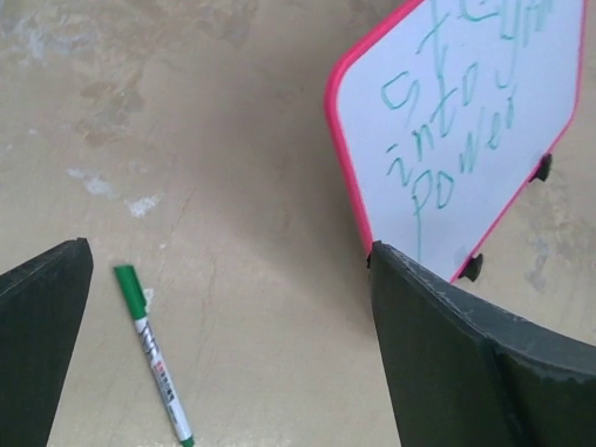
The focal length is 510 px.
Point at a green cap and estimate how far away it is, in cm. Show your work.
Location: (127, 277)
Edge pixels: (122, 265), (142, 318)
Apparent size = sqrt((142 - 122)^2 + (318 - 265)^2) = 57 px
Physical size: about 4.1 cm
Depth = focal length * physical size / apparent size = 510 * 4.1 / 57 = 36.7 cm
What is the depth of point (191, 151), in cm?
41.1
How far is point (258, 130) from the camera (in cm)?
43.8
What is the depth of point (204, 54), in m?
0.43
